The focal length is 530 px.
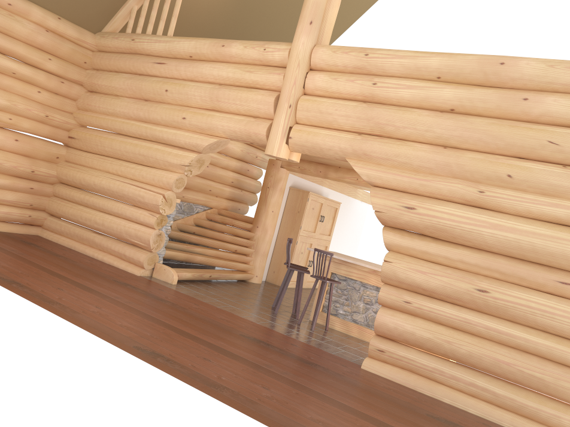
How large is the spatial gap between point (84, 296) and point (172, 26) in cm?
574

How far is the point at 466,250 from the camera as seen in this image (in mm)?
6865

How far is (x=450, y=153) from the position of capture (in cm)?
703

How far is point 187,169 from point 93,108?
287cm

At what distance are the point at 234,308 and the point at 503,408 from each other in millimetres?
4348

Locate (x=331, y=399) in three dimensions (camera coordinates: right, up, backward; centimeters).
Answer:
(49, -195, -558)

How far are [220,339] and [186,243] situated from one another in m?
5.94

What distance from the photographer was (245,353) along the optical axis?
6.45 metres

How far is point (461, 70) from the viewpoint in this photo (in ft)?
23.4

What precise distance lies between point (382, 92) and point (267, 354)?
4.03 m

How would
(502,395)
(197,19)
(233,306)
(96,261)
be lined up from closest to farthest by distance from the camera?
(502,395), (233,306), (96,261), (197,19)

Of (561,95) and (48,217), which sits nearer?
(561,95)

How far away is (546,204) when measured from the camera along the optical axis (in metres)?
6.37

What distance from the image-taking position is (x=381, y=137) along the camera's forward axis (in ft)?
25.1

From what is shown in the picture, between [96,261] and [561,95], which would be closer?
[561,95]

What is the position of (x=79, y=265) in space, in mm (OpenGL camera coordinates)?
(-3512, -897, -9110)

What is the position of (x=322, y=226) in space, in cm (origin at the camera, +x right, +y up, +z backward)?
(97, -35, -1382)

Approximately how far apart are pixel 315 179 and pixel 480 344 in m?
8.14

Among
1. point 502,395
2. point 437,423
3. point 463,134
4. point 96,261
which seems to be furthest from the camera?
point 96,261

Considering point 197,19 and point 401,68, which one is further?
point 197,19

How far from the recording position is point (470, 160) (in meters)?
6.87

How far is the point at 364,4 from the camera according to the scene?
47.9ft

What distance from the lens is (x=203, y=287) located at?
33.2 ft
